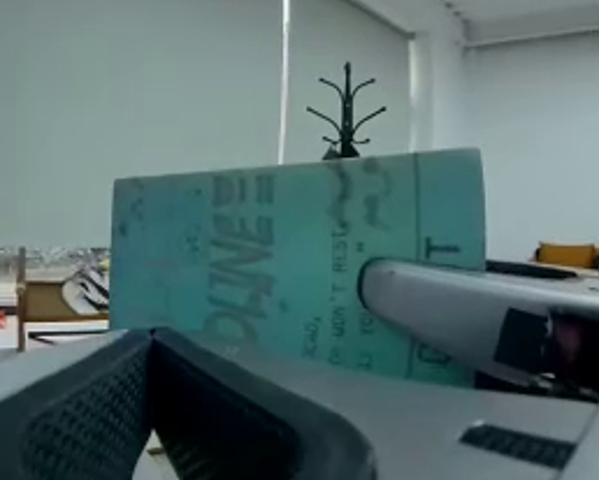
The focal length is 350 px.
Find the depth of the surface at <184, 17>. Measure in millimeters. Close to 1502 millimeters.
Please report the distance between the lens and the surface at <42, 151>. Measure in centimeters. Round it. 114 centimeters or so.
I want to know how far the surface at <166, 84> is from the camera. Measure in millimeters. Close to 1502 millimeters.
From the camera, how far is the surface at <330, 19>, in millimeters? 2346 millimeters from the camera.
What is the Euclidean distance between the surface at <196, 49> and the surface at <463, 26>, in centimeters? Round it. I'd say 342 centimeters.
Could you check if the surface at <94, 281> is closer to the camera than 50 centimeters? no
